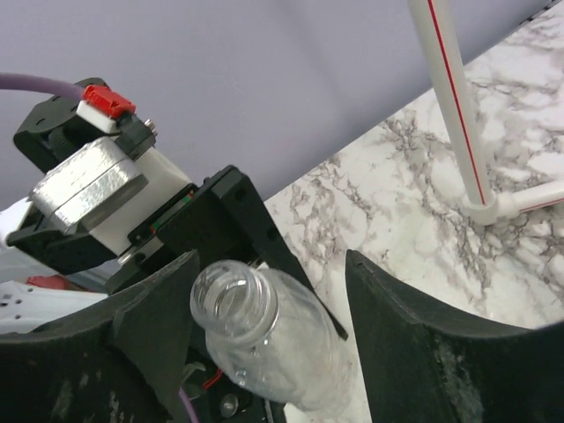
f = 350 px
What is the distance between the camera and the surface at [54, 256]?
28 cm.
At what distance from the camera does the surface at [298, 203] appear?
65 cm.
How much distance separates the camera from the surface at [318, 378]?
17 cm.
